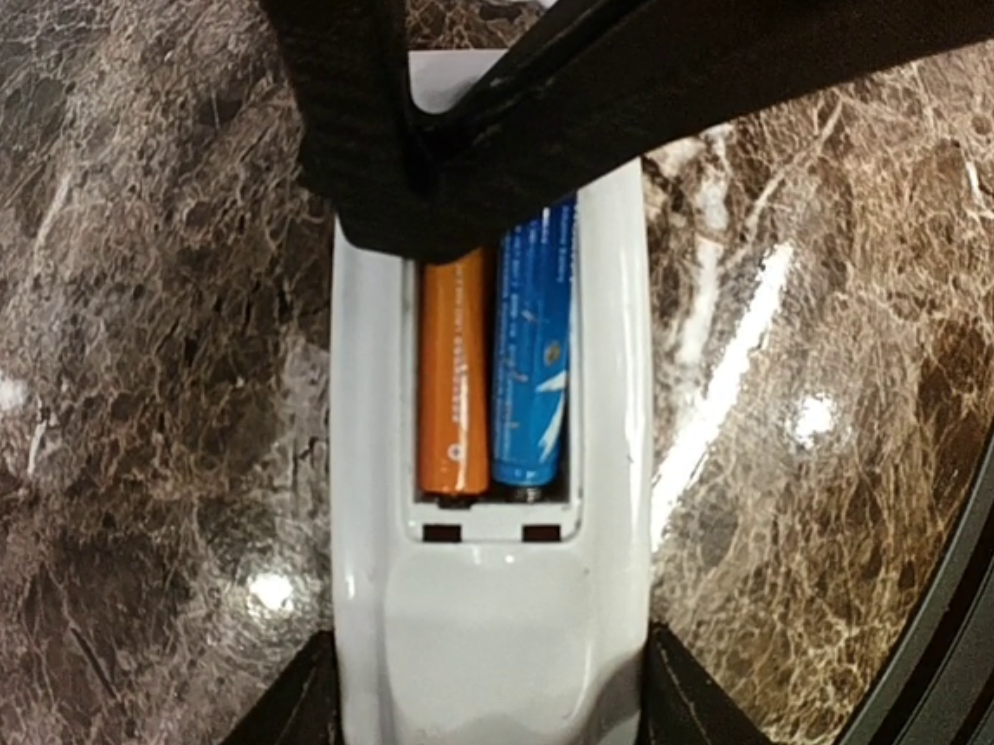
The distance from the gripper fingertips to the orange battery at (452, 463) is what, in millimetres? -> 40 mm.
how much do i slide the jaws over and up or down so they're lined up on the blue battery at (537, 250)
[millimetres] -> Right: 6 mm, then up: 66 mm.
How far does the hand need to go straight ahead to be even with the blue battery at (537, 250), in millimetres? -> 18 mm.
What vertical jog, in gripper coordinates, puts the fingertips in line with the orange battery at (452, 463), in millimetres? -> Up: 40 mm.
